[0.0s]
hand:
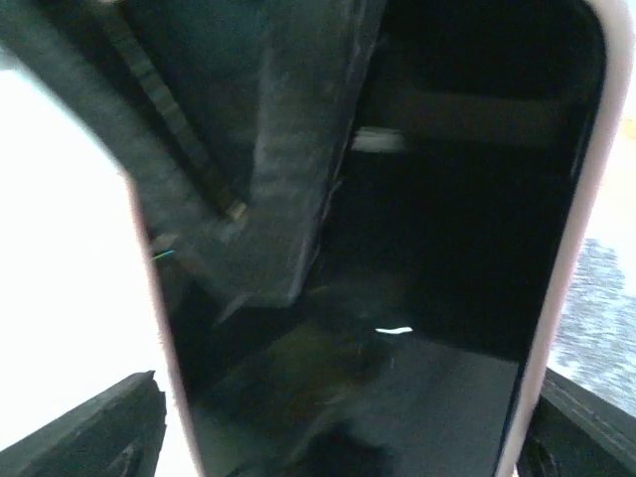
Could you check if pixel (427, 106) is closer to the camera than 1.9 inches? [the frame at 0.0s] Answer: no
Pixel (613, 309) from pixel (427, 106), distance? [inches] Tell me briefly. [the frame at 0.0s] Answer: Roughly 9.7 inches in a straight line.
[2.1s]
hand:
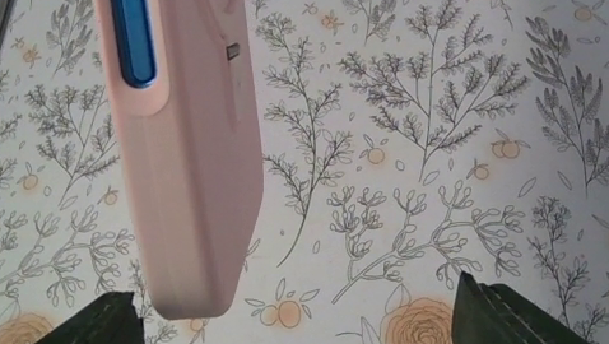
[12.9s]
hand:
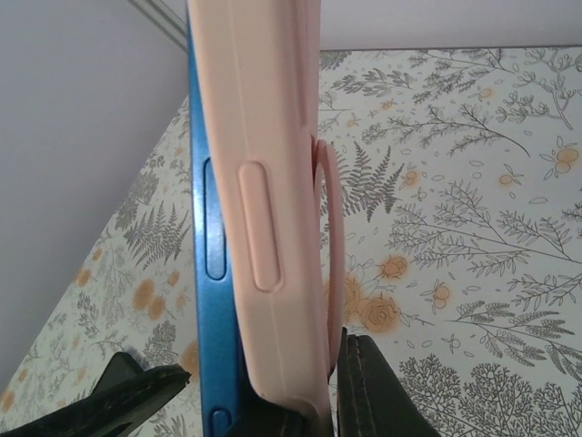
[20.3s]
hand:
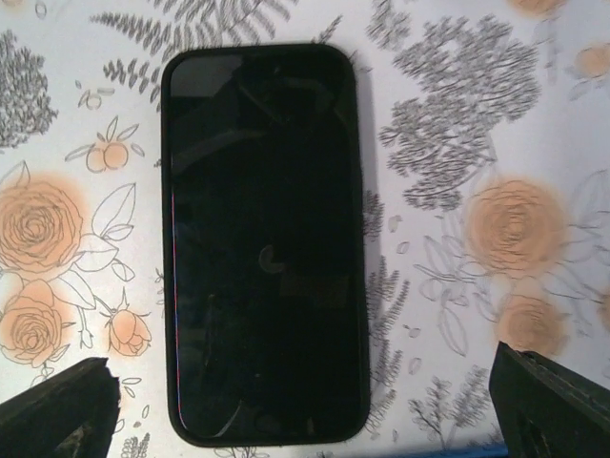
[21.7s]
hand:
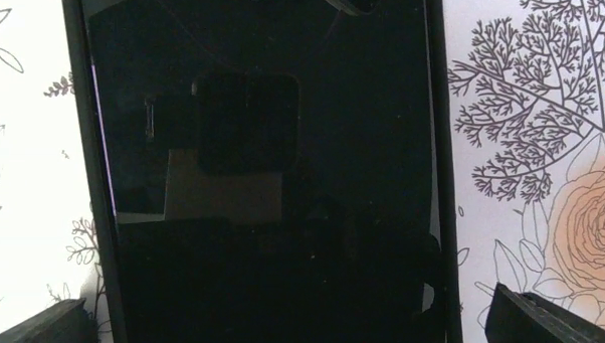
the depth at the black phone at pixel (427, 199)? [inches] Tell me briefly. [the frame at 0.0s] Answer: Depth: 3.0 inches.
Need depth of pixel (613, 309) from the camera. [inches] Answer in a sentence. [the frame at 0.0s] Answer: The camera is 9.7 inches from pixel (613, 309).
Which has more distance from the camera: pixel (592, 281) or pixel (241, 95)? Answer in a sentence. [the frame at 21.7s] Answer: Pixel (592, 281) is the farther one.
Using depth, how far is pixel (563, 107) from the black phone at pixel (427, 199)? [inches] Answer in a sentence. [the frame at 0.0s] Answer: The distance is about 1.0 inches.
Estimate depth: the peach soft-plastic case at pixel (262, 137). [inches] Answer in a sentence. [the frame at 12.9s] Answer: The camera is 1.9 inches from the peach soft-plastic case at pixel (262, 137).
